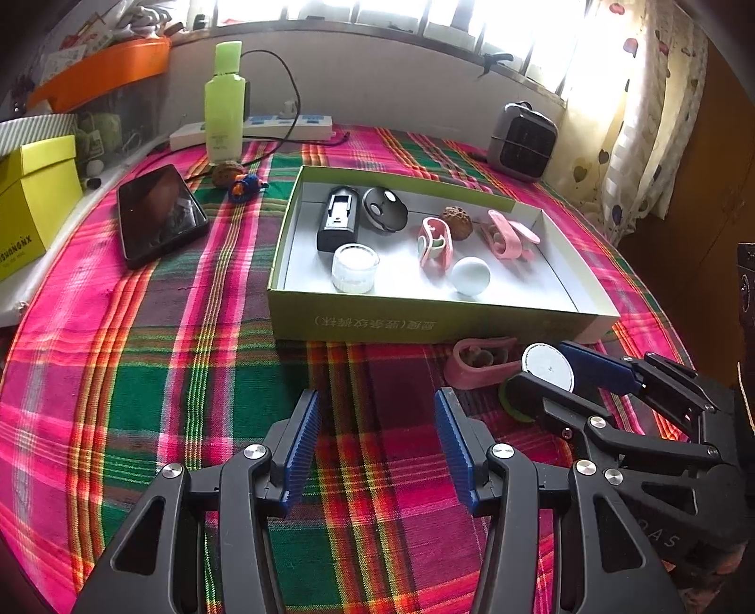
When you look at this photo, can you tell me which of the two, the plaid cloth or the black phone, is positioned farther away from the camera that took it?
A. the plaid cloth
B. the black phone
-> B
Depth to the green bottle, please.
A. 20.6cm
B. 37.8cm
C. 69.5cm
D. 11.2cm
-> A
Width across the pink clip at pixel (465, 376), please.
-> 2.5cm
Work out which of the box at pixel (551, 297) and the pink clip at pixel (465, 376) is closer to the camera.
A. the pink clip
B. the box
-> A
